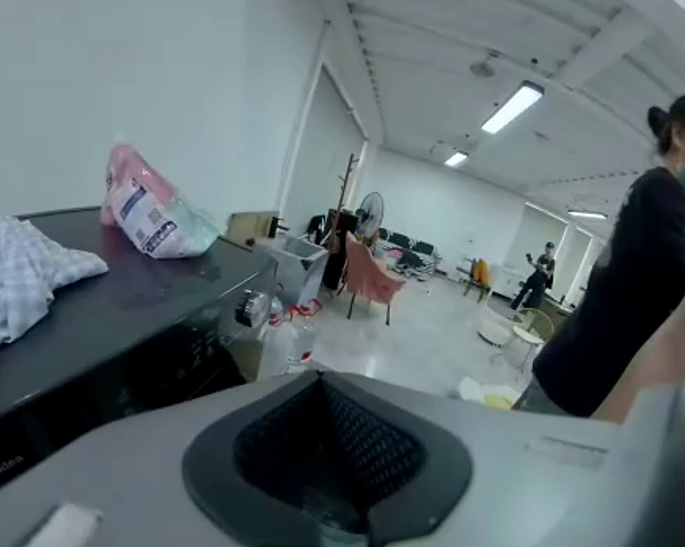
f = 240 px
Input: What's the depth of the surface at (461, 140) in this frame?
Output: It's roughly 364.2 cm from the lens.
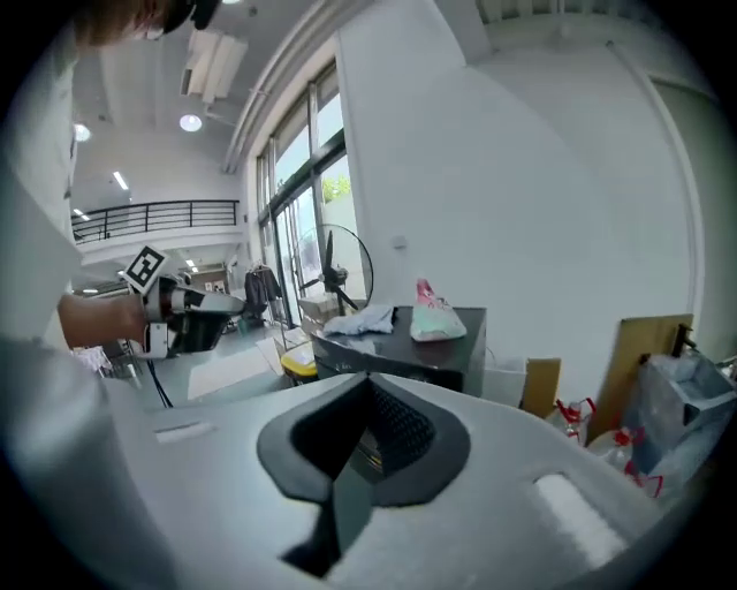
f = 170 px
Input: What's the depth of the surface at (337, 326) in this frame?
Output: It's roughly 63.1 cm from the lens.
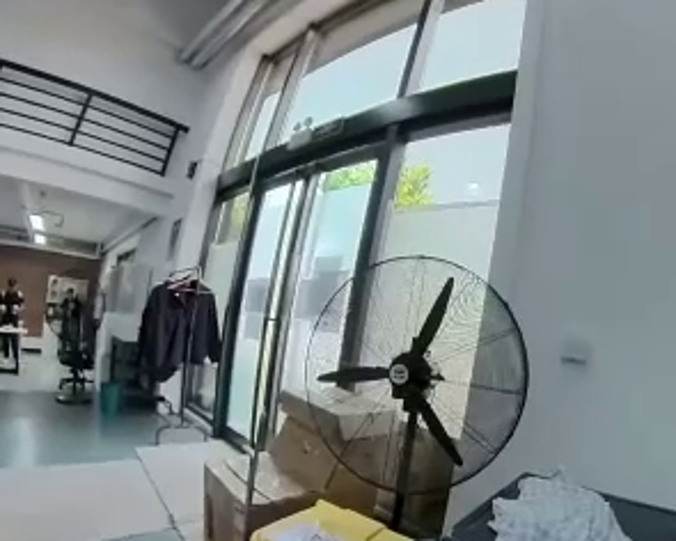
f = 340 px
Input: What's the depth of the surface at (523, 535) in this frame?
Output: It's roughly 34.8 cm from the lens.
